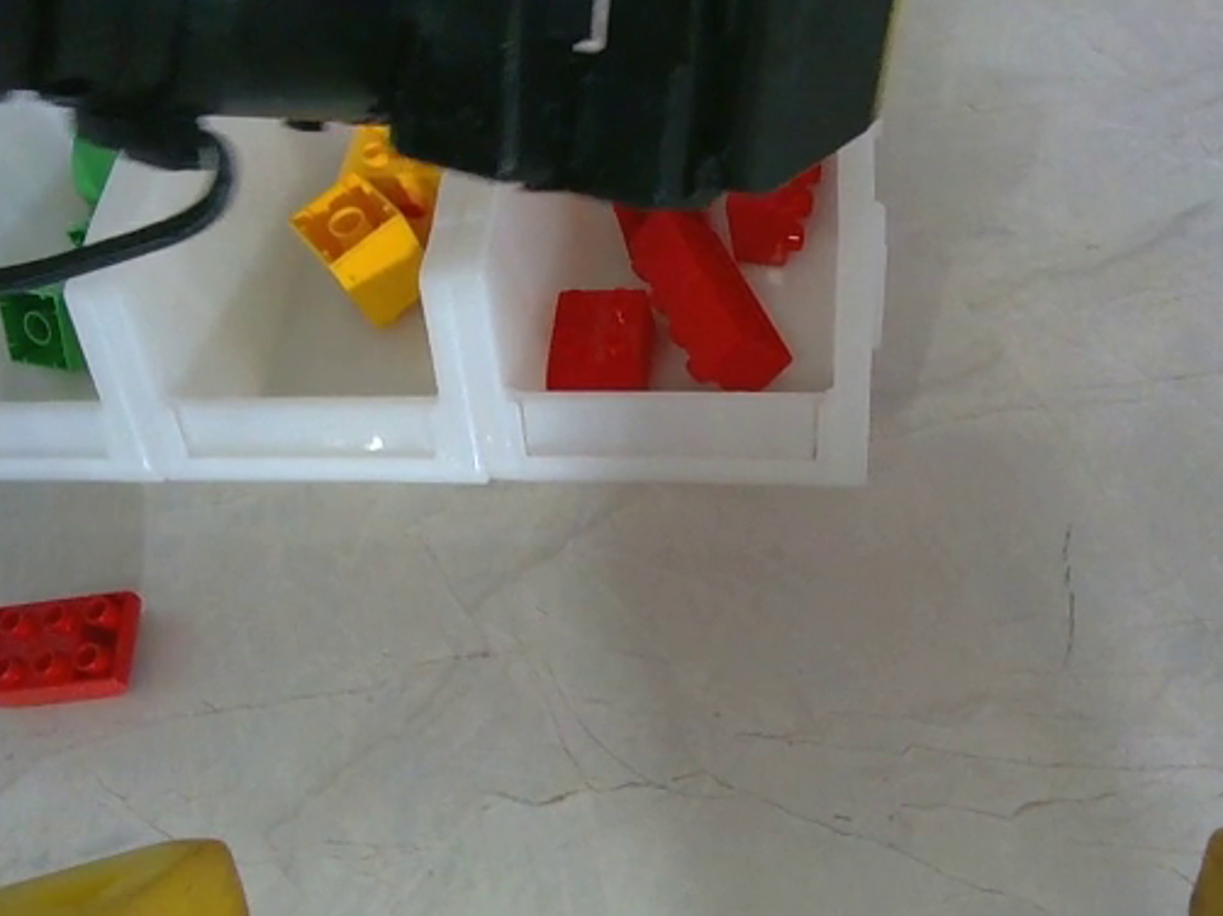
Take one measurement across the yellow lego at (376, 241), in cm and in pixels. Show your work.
Real size: about 3.3 cm
Endpoints: (334, 277), (405, 218)
Size in pixels = sqrt((405 - 334)^2 + (277 - 218)^2) = 92 px
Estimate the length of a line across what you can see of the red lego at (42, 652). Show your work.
Real size: about 3.5 cm
Endpoints: (36, 602), (49, 703)
Size in pixels = sqrt((49 - 36)^2 + (703 - 602)^2) = 102 px
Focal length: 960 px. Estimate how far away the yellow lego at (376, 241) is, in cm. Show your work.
Depth = focal length * real size / size in pixels = 960 * 3.3 / 92 = 34.4 cm
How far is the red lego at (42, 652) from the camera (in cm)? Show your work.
Depth = focal length * real size / size in pixels = 960 * 3.5 / 102 = 32.9 cm
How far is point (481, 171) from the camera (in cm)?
16.3
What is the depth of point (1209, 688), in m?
0.28
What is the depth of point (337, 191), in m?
0.35
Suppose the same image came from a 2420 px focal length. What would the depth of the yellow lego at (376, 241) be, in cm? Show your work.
Depth = focal length * real size / size in pixels = 2420 * 3.3 / 92 = 86.8 cm
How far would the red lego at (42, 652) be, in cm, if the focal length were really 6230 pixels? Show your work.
Depth = focal length * real size / size in pixels = 6230 * 3.5 / 102 = 213.8 cm
